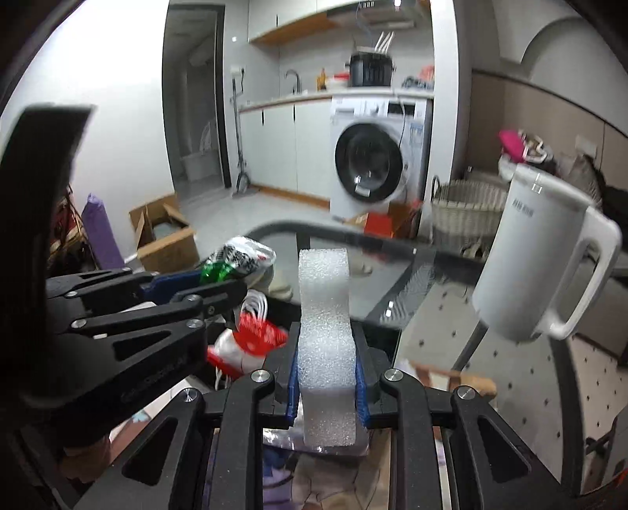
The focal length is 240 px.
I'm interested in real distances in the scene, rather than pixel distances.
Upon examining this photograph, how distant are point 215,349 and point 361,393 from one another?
0.510ft

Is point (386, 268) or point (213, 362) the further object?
point (386, 268)

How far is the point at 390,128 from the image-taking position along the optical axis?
107.1cm

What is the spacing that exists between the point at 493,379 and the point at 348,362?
0.846m

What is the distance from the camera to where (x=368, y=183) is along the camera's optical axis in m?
1.300

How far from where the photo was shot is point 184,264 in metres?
1.166

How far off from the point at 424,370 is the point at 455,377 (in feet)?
0.133

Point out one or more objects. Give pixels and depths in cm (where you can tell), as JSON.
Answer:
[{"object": "red-and-white packet", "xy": [257, 334], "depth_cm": 20.5}, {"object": "glass counter", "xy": [397, 283]}, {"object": "open cardboard box", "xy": [165, 232], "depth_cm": 105.1}]

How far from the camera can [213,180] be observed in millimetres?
2367

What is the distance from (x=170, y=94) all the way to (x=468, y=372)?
9.652 feet

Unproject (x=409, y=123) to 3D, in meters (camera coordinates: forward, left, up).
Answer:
(1.001, -0.424, 0.754)

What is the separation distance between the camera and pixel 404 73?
49.12 inches

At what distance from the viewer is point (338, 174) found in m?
1.394

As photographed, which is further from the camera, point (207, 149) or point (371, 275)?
point (207, 149)

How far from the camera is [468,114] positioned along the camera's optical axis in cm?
107.4

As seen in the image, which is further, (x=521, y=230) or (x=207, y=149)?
(x=207, y=149)

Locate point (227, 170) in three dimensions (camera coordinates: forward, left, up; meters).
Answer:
(2.100, 0.970, 1.011)

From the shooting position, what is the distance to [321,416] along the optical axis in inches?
3.77
